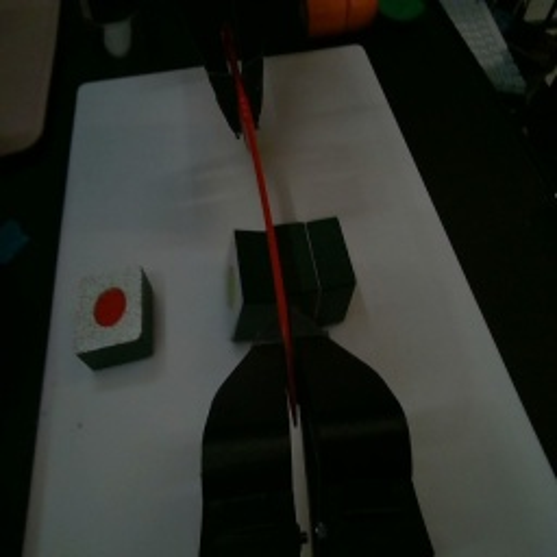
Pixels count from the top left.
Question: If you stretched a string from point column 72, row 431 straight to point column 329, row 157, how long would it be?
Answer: approx. 21.0 centimeters

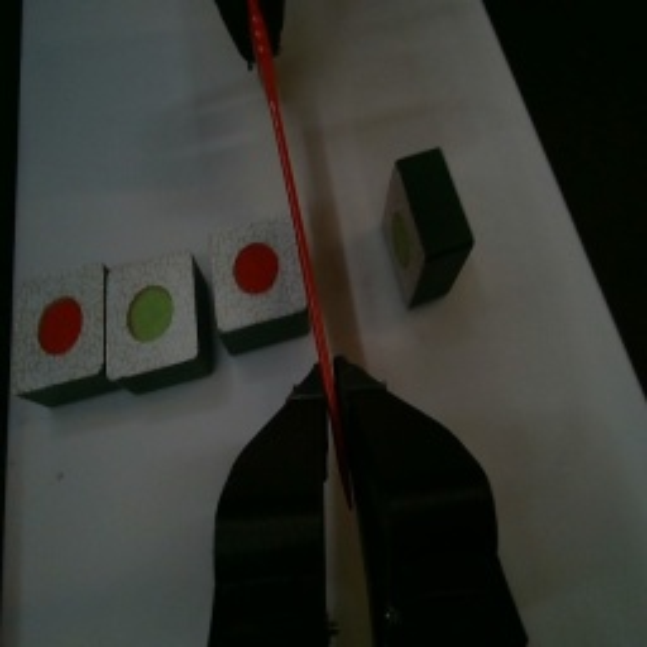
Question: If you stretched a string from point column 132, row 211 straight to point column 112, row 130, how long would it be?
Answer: approx. 4.0 centimeters

